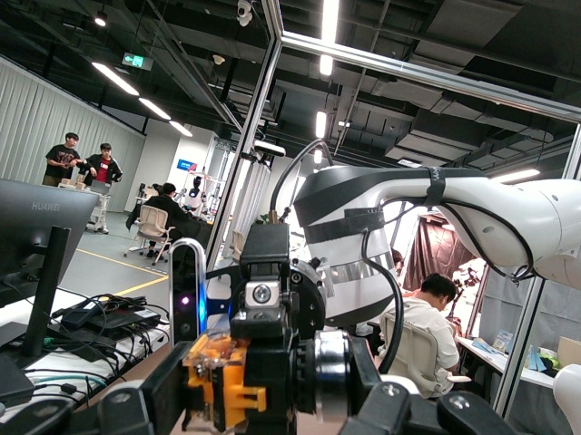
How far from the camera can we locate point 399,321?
1.115ft

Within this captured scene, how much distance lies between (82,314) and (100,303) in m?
0.07

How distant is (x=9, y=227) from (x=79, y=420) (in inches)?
32.93

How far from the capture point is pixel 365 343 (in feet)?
0.49

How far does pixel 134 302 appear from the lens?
1.21 m

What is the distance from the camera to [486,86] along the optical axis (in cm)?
129.2

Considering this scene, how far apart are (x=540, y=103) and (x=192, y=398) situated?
1.58 meters

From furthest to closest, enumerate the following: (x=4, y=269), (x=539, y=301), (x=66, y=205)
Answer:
(x=539, y=301)
(x=66, y=205)
(x=4, y=269)

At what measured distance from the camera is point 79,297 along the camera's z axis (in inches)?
45.29

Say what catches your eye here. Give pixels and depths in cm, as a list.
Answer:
- orange switch (219, 385): 12.3 cm

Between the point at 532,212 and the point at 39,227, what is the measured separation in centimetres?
99.3

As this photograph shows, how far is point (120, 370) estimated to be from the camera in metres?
0.89

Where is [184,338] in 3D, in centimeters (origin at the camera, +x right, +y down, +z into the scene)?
(-5.7, 6.1, 18.3)

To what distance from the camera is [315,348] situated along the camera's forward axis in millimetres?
132

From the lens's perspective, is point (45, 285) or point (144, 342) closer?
point (45, 285)

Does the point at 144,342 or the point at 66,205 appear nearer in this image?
the point at 66,205

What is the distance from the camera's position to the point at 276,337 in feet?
0.43

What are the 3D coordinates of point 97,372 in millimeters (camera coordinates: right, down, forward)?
(-472, 366, 841)
